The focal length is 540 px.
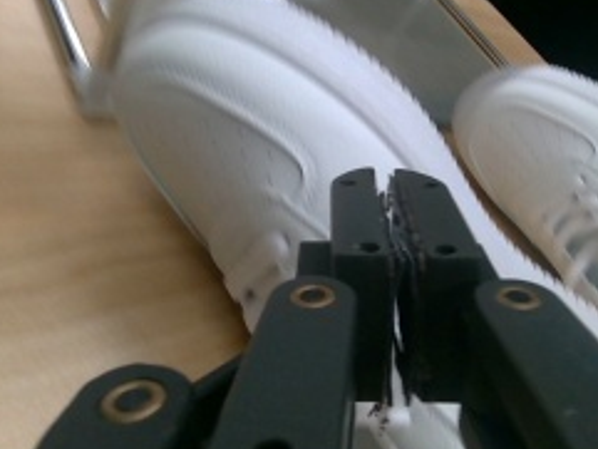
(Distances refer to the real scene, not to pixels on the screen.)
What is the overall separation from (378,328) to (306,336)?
0.068 ft

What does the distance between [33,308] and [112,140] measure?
0.319 ft

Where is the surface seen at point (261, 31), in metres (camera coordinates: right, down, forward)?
(-0.012, -0.066, 0.185)

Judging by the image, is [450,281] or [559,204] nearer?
[450,281]

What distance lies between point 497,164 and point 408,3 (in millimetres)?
298

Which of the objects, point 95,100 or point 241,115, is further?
point 95,100

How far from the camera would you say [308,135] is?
0.18 meters

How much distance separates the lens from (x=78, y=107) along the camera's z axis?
0.27 m

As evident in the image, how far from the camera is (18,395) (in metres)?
0.18

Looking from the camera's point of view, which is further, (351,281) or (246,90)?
(246,90)

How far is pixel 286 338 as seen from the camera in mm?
68

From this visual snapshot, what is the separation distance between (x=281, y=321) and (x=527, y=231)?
1.081 ft

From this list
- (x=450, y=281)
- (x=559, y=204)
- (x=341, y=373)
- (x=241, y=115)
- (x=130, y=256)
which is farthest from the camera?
(x=559, y=204)

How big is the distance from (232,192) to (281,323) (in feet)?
0.40

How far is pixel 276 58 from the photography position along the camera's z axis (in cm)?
18.2

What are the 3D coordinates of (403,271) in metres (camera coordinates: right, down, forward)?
(0.018, 0.008, 0.089)

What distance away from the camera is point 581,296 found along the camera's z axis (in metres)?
0.33

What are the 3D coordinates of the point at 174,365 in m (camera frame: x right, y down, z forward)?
(-0.046, 0.053, 0.208)

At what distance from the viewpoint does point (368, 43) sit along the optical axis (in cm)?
46.5

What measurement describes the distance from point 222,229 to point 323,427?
0.15m

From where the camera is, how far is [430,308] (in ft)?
0.27

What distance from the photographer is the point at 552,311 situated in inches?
2.71

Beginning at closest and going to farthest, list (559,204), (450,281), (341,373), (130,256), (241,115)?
(341,373) → (450,281) → (241,115) → (130,256) → (559,204)
